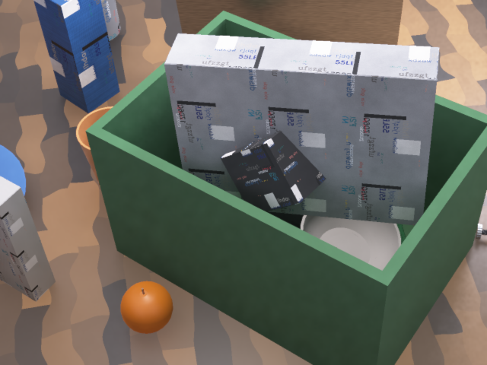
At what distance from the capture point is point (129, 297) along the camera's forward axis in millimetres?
980

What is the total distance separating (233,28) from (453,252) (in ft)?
1.267

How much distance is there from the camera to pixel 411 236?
31.91 inches

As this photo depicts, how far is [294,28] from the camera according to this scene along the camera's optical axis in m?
1.215

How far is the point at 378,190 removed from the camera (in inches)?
34.85

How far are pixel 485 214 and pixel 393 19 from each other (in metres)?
0.301

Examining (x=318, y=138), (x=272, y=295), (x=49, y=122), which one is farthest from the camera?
(x=49, y=122)

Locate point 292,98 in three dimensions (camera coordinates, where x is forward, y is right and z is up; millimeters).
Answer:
(822, 48, 83)

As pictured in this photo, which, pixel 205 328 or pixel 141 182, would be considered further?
pixel 205 328

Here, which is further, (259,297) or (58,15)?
(58,15)

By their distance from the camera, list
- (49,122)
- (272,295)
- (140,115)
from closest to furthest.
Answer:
(272,295), (140,115), (49,122)

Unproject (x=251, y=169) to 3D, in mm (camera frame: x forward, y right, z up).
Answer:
(869, 8, 14)

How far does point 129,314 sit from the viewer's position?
3.195 feet

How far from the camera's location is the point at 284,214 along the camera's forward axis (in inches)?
41.42

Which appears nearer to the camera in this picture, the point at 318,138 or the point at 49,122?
the point at 318,138

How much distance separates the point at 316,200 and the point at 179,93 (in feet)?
0.634

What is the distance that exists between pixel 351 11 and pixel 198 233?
17.05 inches

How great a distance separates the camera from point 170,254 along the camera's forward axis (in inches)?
39.63

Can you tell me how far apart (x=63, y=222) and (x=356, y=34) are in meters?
0.495

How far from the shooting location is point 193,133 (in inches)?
34.72

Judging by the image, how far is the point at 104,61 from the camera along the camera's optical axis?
1.244 meters

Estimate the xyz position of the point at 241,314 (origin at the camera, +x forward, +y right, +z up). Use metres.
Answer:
(0.996, -0.002, -0.157)

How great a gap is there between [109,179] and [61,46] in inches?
12.37
